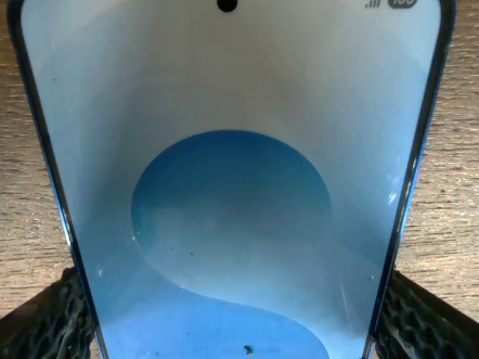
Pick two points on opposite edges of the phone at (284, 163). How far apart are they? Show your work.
Actual span ~ 7.6 cm
Edge pixels: (48, 163), (417, 163)
Span in the image = 417 - 48 = 369 px
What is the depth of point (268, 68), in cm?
6.3
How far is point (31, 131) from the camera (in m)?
0.085
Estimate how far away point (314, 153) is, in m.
0.070
